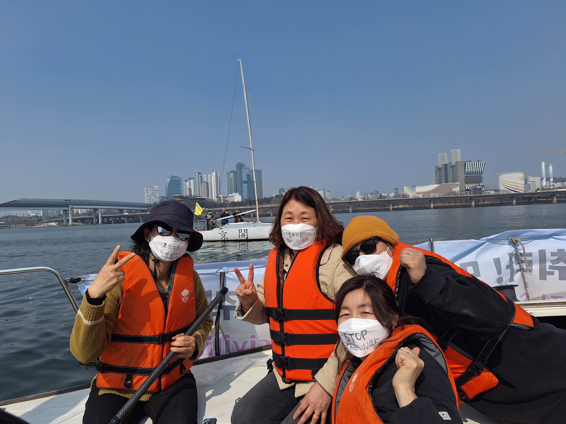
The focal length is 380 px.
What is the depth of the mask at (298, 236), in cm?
131.0
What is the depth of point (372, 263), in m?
1.290
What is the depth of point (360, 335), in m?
1.018
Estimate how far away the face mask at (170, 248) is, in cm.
131.0
